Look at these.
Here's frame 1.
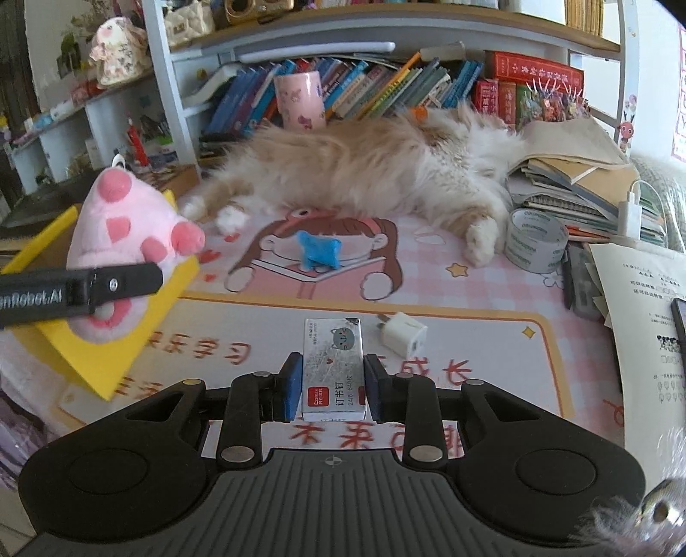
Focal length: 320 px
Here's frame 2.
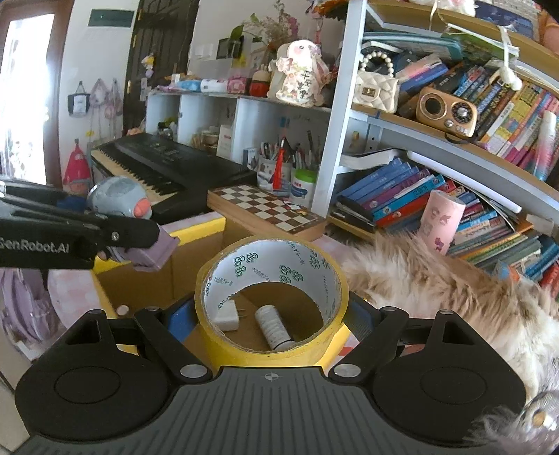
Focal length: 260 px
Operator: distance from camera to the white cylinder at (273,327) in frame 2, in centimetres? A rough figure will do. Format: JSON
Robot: {"estimate_cm": 32}
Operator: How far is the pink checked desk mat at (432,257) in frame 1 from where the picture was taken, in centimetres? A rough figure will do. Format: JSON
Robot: {"estimate_cm": 36}
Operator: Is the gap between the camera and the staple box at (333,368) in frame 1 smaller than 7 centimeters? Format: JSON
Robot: {"estimate": false}
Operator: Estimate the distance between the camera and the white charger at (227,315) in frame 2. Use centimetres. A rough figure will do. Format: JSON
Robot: {"estimate_cm": 33}
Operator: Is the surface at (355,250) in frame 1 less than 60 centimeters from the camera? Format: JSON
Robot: {"estimate": true}
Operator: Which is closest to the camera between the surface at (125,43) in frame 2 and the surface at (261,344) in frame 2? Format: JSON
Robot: {"estimate": "surface at (261,344) in frame 2"}
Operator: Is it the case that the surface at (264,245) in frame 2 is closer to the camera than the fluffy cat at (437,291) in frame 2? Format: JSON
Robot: {"estimate": true}
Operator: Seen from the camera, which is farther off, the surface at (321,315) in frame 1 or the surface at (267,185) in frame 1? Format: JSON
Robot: {"estimate": "surface at (267,185) in frame 1"}
